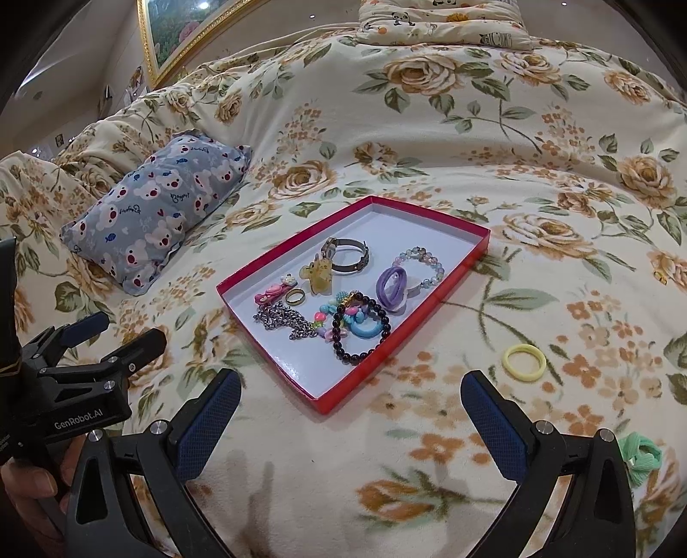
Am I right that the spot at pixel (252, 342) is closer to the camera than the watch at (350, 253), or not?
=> yes
